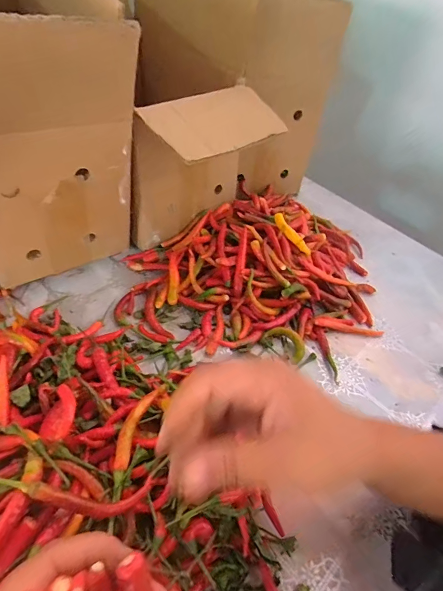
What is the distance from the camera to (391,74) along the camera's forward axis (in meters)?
0.746

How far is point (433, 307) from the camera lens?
0.456 metres

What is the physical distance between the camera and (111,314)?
39.4cm

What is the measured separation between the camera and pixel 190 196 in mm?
466

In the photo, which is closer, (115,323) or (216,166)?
(115,323)

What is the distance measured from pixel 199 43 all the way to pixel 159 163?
0.901 feet

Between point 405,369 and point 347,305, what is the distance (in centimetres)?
9.3

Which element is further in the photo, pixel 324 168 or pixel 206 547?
pixel 324 168

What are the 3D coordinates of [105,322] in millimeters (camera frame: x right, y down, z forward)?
(-124, 29, 387)

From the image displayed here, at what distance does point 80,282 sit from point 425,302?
0.432 m

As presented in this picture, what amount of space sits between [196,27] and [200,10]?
0.023m

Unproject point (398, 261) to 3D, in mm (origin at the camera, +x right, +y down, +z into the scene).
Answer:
(250, -48, 511)

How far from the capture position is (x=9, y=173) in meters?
0.293

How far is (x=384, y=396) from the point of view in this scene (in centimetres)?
36.0

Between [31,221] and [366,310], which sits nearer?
[31,221]

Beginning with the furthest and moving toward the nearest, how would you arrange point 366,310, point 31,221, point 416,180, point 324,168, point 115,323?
point 324,168 > point 416,180 > point 366,310 > point 115,323 > point 31,221

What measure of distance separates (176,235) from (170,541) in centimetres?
34.0

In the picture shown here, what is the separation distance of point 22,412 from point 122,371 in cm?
8.6

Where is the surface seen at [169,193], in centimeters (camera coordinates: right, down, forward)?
(-6.3, -12.5, 44.0)

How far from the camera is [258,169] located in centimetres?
53.9

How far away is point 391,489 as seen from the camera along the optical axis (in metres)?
0.245

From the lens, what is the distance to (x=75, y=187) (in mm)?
335

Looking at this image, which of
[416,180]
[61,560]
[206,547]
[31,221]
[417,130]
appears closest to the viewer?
[61,560]
